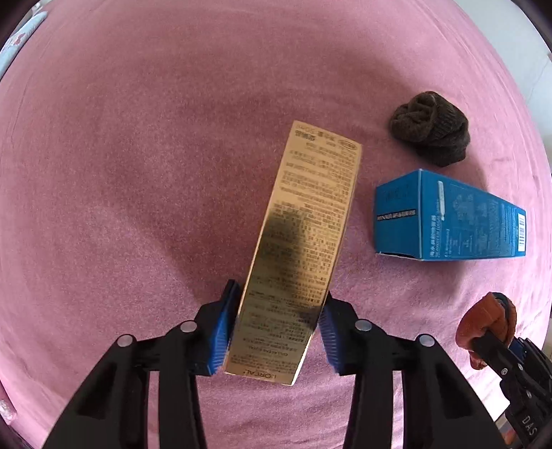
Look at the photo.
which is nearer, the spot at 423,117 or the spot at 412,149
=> spot at 423,117
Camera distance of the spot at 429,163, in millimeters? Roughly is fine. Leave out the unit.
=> 141
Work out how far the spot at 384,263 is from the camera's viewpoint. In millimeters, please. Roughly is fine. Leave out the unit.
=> 130
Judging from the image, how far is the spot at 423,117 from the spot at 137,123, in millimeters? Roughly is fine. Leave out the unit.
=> 195
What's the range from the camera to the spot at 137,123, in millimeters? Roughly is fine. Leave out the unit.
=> 119
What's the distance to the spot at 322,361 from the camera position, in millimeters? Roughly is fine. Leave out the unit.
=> 122
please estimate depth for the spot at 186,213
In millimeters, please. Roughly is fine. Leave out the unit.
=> 120
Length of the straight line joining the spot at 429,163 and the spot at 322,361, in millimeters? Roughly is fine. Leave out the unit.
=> 167
